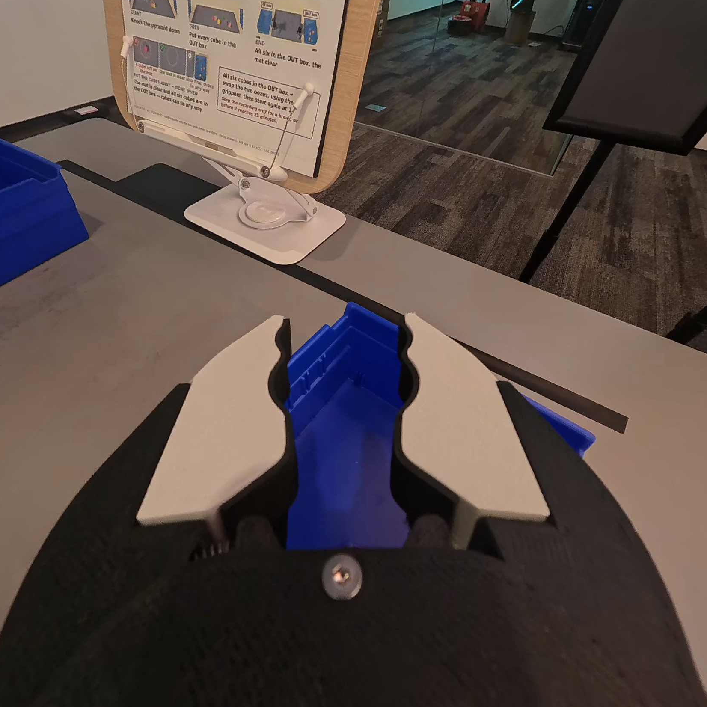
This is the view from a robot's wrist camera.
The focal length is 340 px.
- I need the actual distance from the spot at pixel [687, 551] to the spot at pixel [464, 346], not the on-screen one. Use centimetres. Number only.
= 25.7
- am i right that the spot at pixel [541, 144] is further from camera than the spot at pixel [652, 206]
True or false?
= true
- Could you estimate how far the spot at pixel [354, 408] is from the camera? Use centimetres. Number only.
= 35.8
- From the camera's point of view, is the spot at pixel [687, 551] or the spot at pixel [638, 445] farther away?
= spot at pixel [638, 445]
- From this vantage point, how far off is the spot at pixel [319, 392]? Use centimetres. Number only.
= 33.3
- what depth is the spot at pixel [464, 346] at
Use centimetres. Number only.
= 42.1
